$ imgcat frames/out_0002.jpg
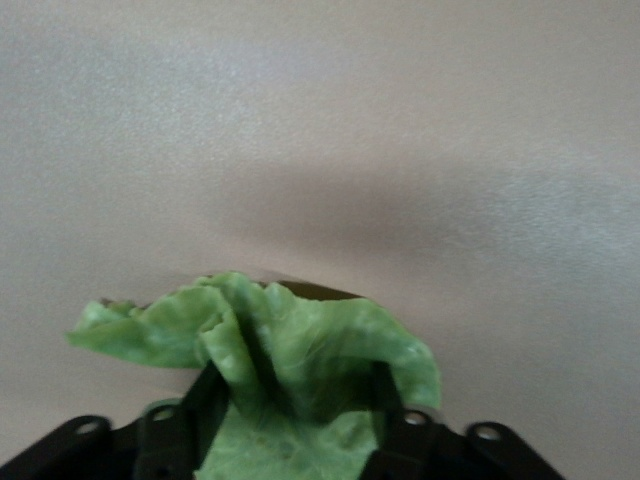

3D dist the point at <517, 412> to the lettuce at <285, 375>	10 centimeters
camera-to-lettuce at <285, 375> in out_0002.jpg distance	13 centimeters
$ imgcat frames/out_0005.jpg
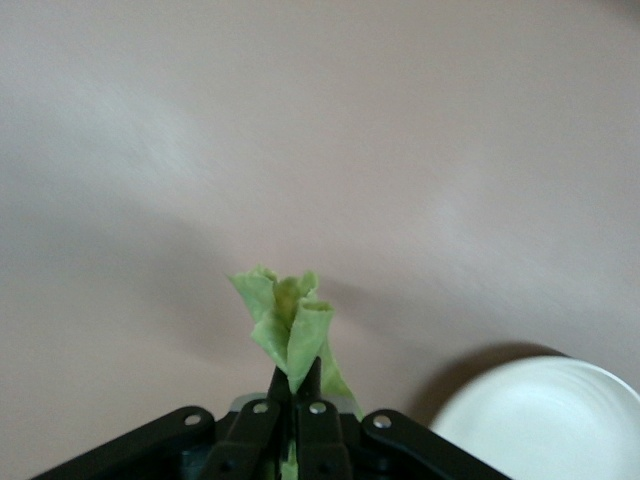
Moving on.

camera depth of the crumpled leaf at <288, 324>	15 centimeters
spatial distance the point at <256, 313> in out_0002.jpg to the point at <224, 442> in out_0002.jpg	5 centimeters
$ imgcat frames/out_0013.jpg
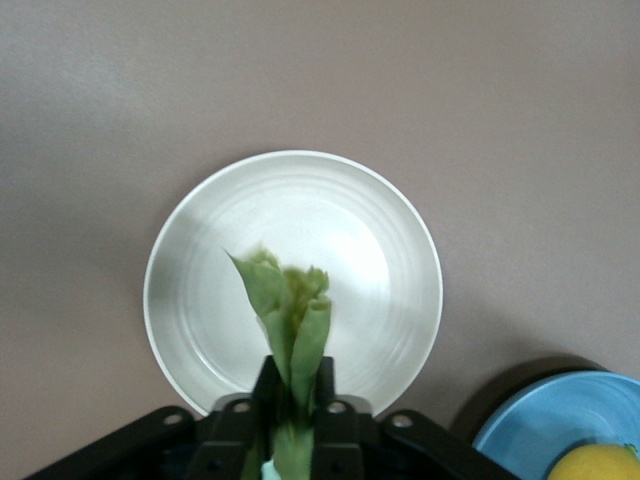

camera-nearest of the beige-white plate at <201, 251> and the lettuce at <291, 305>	the lettuce
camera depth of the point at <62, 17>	24 centimeters
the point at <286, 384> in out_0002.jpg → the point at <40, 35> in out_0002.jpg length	14 centimeters
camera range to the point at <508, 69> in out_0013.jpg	28 centimeters
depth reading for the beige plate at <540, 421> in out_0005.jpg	31 centimeters
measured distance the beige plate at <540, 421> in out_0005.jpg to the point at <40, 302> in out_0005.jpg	40 centimeters
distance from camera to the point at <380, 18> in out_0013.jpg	26 centimeters
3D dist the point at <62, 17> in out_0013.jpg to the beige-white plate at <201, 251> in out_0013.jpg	17 centimeters
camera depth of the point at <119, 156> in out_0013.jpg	25 centimeters
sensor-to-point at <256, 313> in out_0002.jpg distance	13 centimeters
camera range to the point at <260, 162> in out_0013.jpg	24 centimeters
